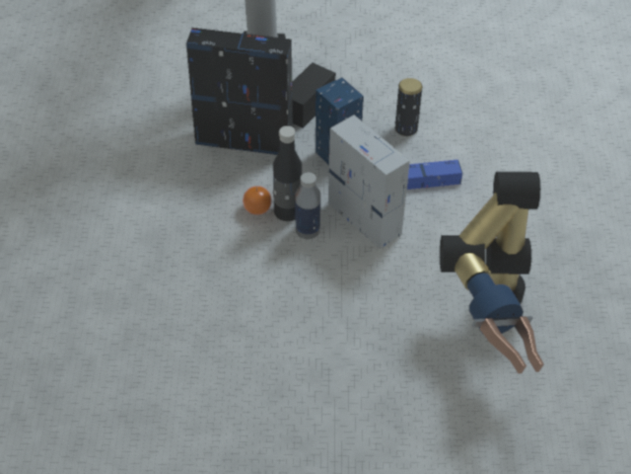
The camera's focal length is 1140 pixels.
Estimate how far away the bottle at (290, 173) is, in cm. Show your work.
Real span ~ 5.8 cm
Edges: (273, 173), (302, 173)
Span in pixels = 302 - 273 = 29 px
Distance from the camera = focal length * real span / span in pixels = 1140 * 5.8 / 29 = 228.0 cm
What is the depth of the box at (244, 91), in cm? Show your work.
Real span ~ 21.8 cm
Edges: (190, 91), (291, 91)
Span in pixels = 291 - 190 = 101 px
Distance from the camera = focal length * real span / span in pixels = 1140 * 21.8 / 101 = 246.1 cm
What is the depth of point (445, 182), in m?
2.457
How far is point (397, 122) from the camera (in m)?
2.544
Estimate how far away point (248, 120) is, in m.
2.456
